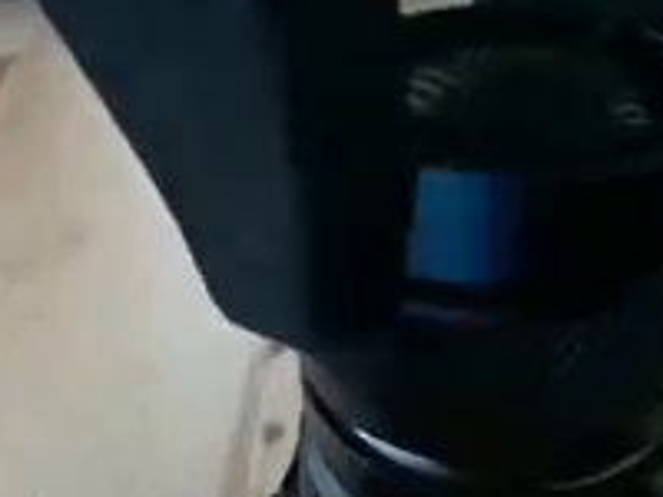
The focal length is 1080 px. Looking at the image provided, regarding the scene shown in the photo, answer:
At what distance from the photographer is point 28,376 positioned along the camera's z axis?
0.221 m

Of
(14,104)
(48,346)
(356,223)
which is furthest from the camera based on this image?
(14,104)

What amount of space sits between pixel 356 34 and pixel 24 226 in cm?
22.7

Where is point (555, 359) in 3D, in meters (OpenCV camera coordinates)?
(0.013, 0.006, 0.060)

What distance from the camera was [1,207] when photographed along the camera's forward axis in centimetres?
27.5

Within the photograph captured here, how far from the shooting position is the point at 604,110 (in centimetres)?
6.3

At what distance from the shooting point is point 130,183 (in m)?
0.280

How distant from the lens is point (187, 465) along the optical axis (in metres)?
0.197

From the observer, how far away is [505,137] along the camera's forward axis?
61mm

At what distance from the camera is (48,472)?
198 mm

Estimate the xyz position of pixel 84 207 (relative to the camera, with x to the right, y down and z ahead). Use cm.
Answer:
(-6.2, -1.0, 27.2)

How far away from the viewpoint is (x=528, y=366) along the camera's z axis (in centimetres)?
6.0

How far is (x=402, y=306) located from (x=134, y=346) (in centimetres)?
17.2

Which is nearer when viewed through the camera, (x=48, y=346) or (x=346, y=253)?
(x=346, y=253)

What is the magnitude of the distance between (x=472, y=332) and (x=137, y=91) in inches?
0.88

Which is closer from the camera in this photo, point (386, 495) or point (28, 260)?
point (386, 495)

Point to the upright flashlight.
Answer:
(512, 412)
